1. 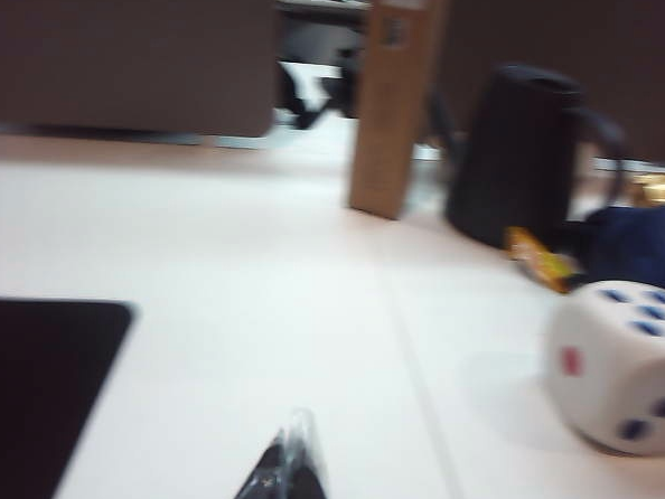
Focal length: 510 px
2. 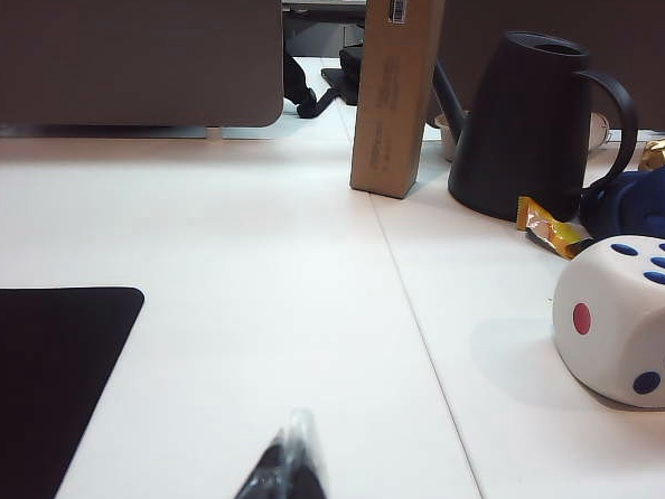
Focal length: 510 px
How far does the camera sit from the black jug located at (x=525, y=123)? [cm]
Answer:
The z-distance from the camera to the black jug located at (x=525, y=123) is 51.1 cm.
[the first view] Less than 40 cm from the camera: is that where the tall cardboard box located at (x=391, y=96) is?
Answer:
no
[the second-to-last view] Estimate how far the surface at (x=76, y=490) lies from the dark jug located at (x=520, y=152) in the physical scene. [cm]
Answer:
In the real scene, the dark jug located at (x=520, y=152) and the surface at (x=76, y=490) are separated by 46.7 cm, point to point.
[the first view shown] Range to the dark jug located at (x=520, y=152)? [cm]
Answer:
The depth of the dark jug located at (x=520, y=152) is 51.8 cm.
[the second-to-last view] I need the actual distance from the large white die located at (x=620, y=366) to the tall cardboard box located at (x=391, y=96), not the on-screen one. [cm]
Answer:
In the real scene, the large white die located at (x=620, y=366) and the tall cardboard box located at (x=391, y=96) are separated by 34.6 cm, point to point.
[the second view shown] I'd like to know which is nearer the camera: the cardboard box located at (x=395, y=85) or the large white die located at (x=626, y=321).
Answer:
Of the cardboard box located at (x=395, y=85) and the large white die located at (x=626, y=321), the shallower in depth is the large white die.
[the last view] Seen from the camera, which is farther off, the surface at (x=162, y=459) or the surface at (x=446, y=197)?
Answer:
Measured from the camera, the farther of the surface at (x=162, y=459) and the surface at (x=446, y=197) is the surface at (x=446, y=197).
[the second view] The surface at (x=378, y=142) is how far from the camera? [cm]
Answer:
The surface at (x=378, y=142) is at a depth of 56.7 cm.
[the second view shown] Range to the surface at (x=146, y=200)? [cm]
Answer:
The surface at (x=146, y=200) lies at roughly 55.6 cm from the camera.
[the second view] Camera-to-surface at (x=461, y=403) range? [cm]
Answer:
Relative to the camera, the surface at (x=461, y=403) sits at a depth of 31.0 cm.
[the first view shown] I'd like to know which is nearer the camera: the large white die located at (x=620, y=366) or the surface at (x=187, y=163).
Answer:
Comparing how far the large white die located at (x=620, y=366) and the surface at (x=187, y=163) are from the camera, the nearer is the large white die located at (x=620, y=366).
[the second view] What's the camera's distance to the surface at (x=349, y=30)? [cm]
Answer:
The distance between the lens and the surface at (x=349, y=30) is 353.2 cm.
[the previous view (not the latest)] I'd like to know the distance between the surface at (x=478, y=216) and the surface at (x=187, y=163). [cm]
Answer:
As the crow flies, the surface at (x=478, y=216) to the surface at (x=187, y=163) is 38.9 cm.
